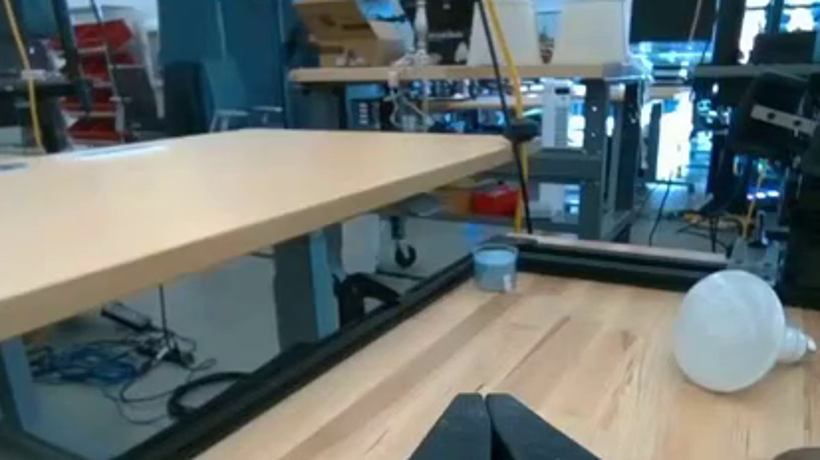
Jaw opening for the bulb in mm? Reply in plain English.
Answer:
Close to 85mm.
Estimate how far from the lens the bulb is. In mm, please. Reply in plain English.
Answer:
486mm from the camera.
